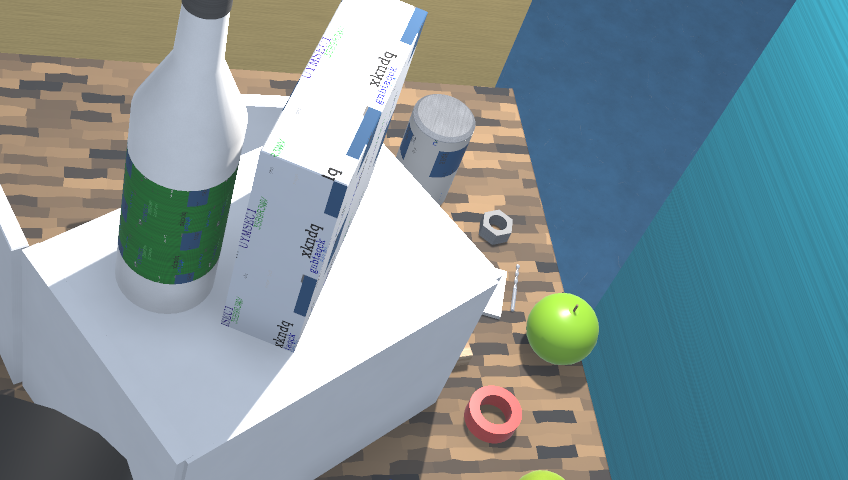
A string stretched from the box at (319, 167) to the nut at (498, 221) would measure 0.57 metres.
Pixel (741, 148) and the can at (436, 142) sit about 0.50 metres from each other.
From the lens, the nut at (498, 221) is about 1.33 metres away.
